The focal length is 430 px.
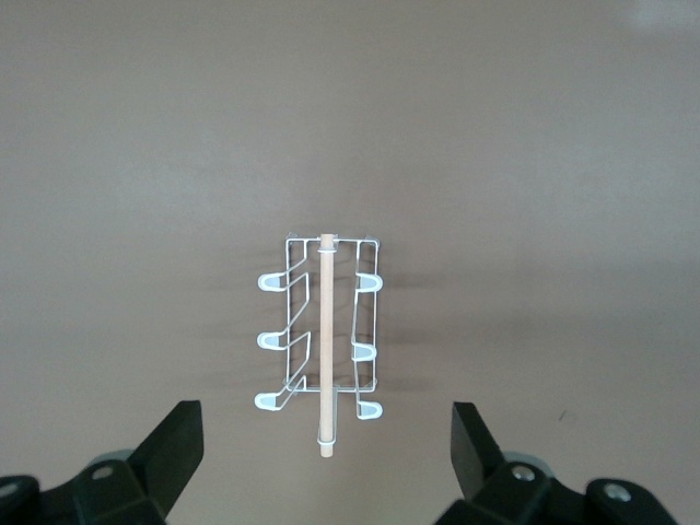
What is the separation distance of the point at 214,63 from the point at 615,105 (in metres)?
0.574

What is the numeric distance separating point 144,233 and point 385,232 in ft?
1.157

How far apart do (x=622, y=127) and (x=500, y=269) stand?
0.882 ft

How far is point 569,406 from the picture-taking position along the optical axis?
0.656 m

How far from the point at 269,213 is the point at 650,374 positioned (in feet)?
2.075

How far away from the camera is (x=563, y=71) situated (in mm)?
598

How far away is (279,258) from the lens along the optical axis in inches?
24.60

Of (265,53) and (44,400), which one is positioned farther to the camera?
(44,400)

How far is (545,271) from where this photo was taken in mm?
631

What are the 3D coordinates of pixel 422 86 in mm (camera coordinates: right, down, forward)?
(98, -255, 598)

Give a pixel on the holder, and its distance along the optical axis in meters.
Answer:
(324, 340), 0.458 meters

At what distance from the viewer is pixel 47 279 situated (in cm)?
62.4

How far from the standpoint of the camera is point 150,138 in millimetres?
603

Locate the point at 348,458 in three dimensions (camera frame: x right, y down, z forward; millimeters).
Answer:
(-8, 300, 662)

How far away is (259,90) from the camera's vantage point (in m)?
0.597

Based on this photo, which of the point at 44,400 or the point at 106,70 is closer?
the point at 106,70

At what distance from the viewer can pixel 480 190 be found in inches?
24.26

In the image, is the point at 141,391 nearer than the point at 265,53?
No
